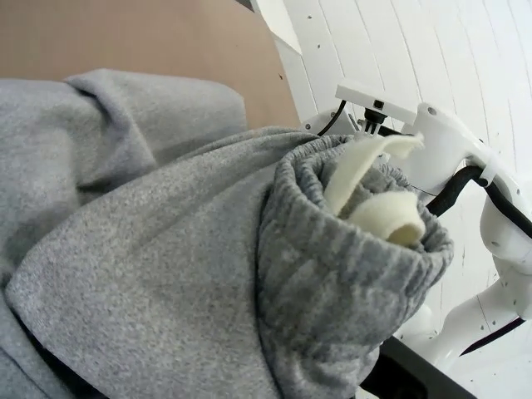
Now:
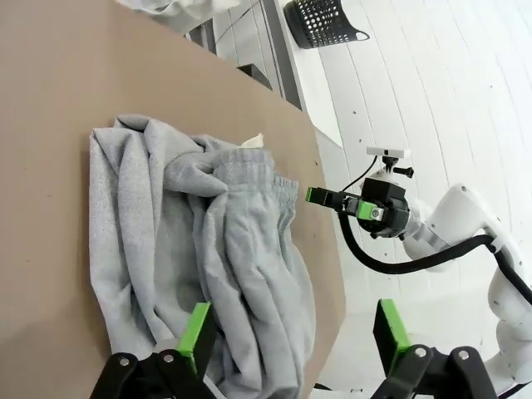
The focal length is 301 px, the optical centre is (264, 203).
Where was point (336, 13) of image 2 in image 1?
out of view
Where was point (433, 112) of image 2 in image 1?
[399, 15]
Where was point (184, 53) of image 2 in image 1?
out of view
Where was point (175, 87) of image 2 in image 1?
out of view
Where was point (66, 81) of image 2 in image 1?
out of view
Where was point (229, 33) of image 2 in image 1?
out of view
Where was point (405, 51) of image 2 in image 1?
out of view
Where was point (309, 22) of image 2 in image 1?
out of view
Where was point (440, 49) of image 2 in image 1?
out of view
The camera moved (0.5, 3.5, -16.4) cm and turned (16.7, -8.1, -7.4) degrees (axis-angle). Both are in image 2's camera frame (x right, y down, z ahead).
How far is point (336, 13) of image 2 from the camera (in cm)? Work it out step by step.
Same point in image 1: out of view, so can't triangulate
Estimated depth ≈ 79.7 cm
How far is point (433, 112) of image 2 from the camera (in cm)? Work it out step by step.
Same point in image 1: (399, 15)
Lens distortion: too large to triangulate
Estimated depth ≈ 146.5 cm
